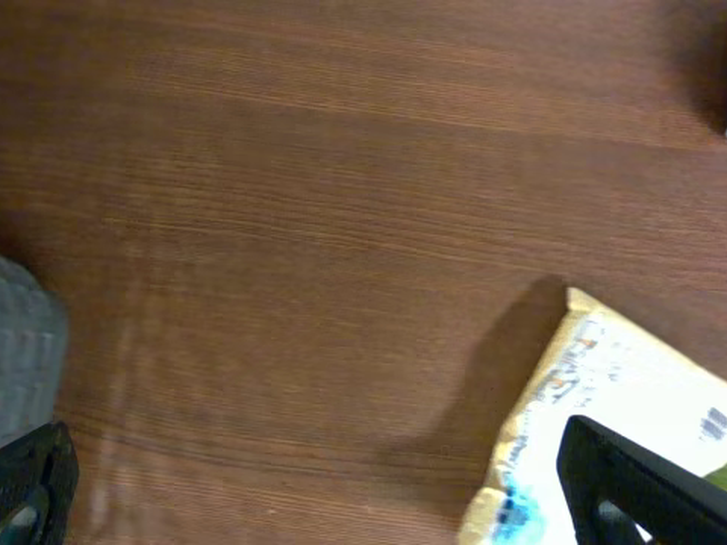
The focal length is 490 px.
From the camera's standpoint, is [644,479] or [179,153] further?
[179,153]

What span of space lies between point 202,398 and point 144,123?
0.216 metres

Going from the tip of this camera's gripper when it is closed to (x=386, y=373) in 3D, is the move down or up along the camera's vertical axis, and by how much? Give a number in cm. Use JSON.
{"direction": "down", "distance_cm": 3.8}

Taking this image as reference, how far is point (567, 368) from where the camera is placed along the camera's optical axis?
1.057 feet

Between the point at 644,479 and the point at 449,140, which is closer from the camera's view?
the point at 644,479

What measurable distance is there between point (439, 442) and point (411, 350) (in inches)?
2.62

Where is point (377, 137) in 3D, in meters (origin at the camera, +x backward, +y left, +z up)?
(-0.381, -0.010, 0.104)

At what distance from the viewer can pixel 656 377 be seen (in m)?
0.313

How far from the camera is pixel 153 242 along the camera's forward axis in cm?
35.7

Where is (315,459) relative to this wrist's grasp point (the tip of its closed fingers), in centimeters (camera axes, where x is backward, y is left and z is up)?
(-24.6, 2.5, -9.7)

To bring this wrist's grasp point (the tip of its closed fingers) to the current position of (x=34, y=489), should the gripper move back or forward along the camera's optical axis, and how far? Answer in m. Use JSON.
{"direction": "back", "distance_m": 0.017}

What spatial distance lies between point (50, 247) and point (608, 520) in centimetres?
38.9

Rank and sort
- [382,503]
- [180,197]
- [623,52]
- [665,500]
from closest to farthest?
1. [665,500]
2. [382,503]
3. [180,197]
4. [623,52]

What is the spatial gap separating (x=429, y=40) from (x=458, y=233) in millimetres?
159

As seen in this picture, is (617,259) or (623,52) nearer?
(617,259)

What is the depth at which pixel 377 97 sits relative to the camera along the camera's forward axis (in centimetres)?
38.6

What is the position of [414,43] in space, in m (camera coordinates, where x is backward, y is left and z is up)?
(-0.395, -0.040, 0.183)

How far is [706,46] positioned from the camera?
16.08 inches

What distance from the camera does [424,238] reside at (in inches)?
14.58

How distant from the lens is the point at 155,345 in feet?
1.133

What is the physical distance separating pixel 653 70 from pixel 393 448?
0.354m

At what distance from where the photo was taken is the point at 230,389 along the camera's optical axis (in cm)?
34.4

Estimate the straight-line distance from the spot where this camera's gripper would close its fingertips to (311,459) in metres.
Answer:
0.266

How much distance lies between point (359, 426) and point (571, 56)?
32.9 cm

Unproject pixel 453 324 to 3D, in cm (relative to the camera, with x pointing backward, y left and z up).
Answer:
(-36.2, -6.4, -3.8)

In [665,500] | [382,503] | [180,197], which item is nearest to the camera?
[665,500]

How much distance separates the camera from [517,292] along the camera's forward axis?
0.368m
